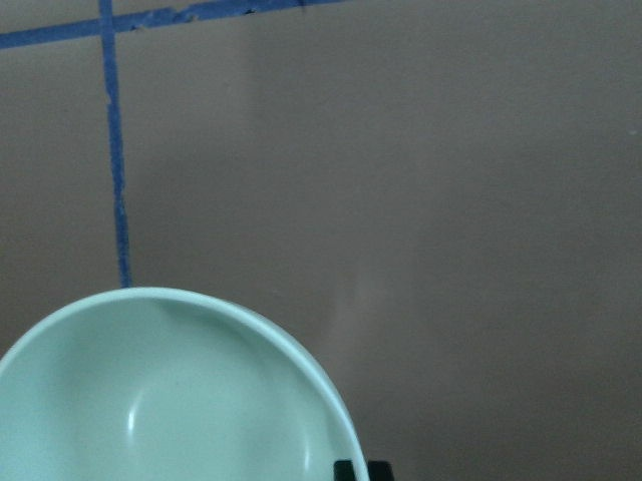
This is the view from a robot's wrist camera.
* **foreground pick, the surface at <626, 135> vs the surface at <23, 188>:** surface at <626, 135>
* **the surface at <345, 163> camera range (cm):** 25
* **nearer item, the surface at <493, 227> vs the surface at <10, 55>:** surface at <493, 227>
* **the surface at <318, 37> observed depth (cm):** 25
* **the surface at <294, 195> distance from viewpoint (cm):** 27
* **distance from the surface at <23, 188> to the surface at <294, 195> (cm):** 20
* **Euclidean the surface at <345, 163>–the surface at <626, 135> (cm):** 13
